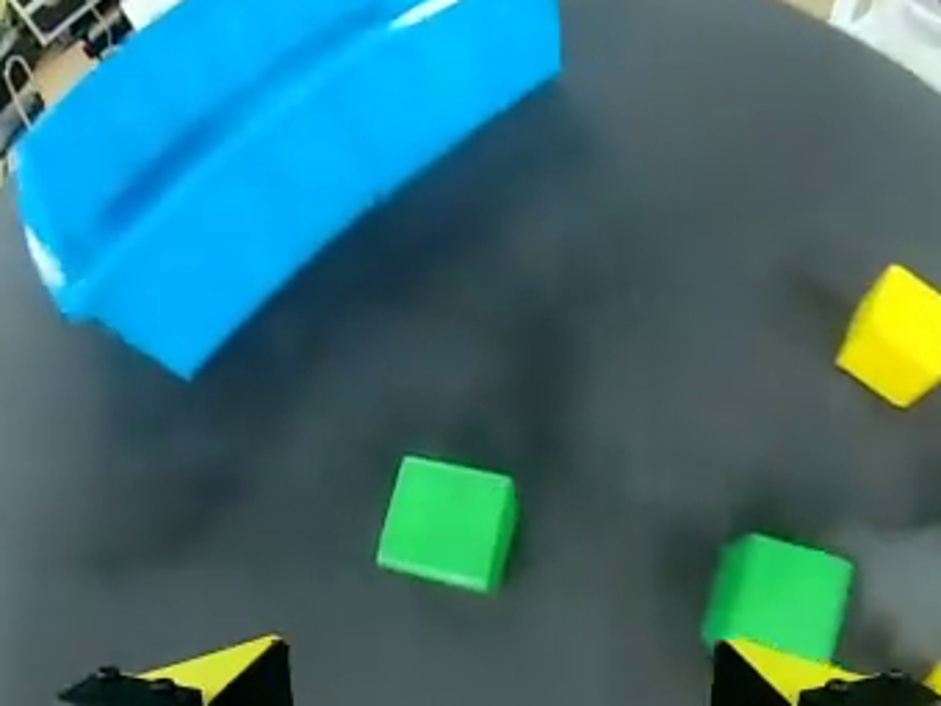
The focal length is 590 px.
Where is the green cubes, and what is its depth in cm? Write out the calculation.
Pixel: (444, 519)
Opposite edges: (434, 583), (463, 467)
Apparent size = √((463 - 434)² + (583 - 467)²) = 120 px
True size ≈ 3.1 cm
Distance from the camera = focal length × true size / apparent size = 590 × 3.1 / 120 = 15.2 cm
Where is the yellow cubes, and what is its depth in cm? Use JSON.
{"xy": [898, 333], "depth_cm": 15.2}
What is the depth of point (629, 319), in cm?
19.1
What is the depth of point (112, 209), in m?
0.244
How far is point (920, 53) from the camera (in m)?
0.864
